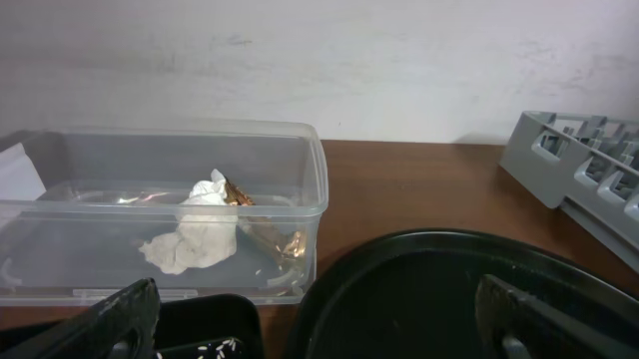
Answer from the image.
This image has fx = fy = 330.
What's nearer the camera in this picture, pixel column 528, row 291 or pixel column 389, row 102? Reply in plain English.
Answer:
Pixel column 528, row 291.
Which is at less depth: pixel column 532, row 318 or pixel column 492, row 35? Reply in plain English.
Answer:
Pixel column 532, row 318 is closer to the camera.
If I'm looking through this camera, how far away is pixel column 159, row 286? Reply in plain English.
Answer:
That's 27.2 centimeters.
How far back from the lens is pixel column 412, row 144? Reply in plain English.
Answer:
That's 65.8 centimeters.
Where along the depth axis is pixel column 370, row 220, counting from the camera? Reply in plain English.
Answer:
About 42.1 centimeters.
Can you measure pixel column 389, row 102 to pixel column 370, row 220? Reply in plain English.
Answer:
It comes to 28.8 centimeters.
